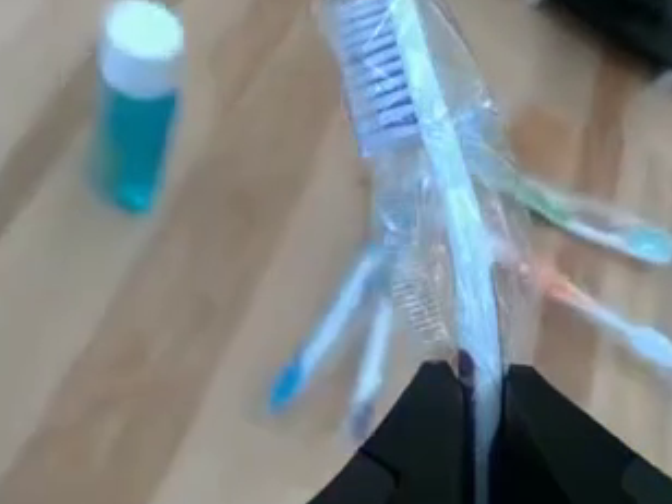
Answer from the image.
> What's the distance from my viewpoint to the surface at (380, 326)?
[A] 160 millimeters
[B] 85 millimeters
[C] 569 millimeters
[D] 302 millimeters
D
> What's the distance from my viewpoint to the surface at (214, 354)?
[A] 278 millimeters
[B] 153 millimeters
A
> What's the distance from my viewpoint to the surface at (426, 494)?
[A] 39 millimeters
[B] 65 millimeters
B
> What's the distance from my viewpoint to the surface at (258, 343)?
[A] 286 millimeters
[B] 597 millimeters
A
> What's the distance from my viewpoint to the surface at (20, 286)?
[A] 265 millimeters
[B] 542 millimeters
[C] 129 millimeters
A
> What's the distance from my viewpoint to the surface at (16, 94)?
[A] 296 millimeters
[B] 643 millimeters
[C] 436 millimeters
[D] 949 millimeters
A
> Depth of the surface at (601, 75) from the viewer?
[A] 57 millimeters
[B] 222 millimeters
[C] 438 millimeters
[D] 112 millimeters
C
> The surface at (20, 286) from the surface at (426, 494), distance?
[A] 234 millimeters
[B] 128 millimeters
A
